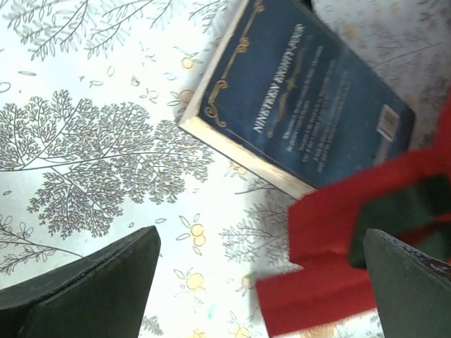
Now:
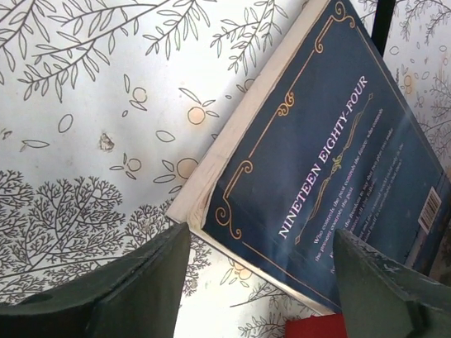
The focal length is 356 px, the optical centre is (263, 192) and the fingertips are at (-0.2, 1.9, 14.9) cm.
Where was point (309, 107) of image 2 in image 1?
[261, 46]
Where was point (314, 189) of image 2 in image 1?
[276, 101]
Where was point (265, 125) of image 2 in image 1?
[230, 58]
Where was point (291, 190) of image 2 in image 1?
[258, 100]
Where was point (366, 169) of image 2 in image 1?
[317, 88]
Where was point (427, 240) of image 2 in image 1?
[392, 146]
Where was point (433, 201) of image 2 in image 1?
[390, 115]
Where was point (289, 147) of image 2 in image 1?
[251, 72]
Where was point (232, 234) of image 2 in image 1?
[219, 123]
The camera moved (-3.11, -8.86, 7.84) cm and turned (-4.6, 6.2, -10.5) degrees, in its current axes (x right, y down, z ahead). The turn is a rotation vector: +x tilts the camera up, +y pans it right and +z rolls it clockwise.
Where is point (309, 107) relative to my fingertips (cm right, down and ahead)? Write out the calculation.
In image 1: (261, 46)
Lens distortion: small
Corrected for the turn = (261, 46) rotated by (4.6, -6.2, 10.5) degrees = (252, 10)
Parallax in y = 10 − 107 = -97 px
Pixels from centre = 10 − 192 = -182 px
Depth = (focal length × move down − pixels from centre × move ahead) ÷ parallax = (356 × (-8.86) − (-182) × 7.84) ÷ (-97) = (-3154.16 − (-1426.88)) ÷ (-97) = -1727.28 ÷ (-97) = 17.8 cm
Right of the camera = (x − centre x) × depth ÷ focal length = (309 − 263) × 17.8 ÷ 356 = 2.3 cm
Down from the camera = (y − centre y) × depth ÷ focal length = (107 − 192) × 17.8 ÷ 356 = -4.2 cm
From the fingertips = (right, down, depth) − fingertips = (2.3, -4.2, 17.8) − (-0.2, 1.9, 14.9) = (2.5, -6.1, 2.9) cm
Would the fingertips close on that exact spot? no
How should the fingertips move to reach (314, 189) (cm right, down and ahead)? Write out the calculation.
In image 1: (276, 101)
Lens distortion: small
Corrected for the turn = (276, 101) rotated by (4.6, -6.2, 10.5) degrees = (257, 71)
Parallax in y = 71 − 189 = -118 px
Pixels from centre = 71 − 192 = -121 px
Depth = (focal length × move down − pixels from centre × move ahead) ÷ parallax = (356 × (-8.86) − (-121) × 7.84) ÷ (-118) = (-3154.16 − (-948.64)) ÷ (-118) = -2205.52 ÷ (-118) = 18.7 cm
Right of the camera = (x − centre x) × depth ÷ focal length = (314 − 263) × 18.7 ÷ 356 = 2.7 cm
Down from the camera = (y − centre y) × depth ÷ focal length = (189 − 192) × 18.7 ÷ 356 = -0.2 cm
From the fingertips = (right, down, depth) − fingertips = (2.7, -0.2, 18.7) − (-0.2, 1.9, 14.9) = (2.9, -2.1, 3.8) cm
Would the fingertips close on that exact spot? no
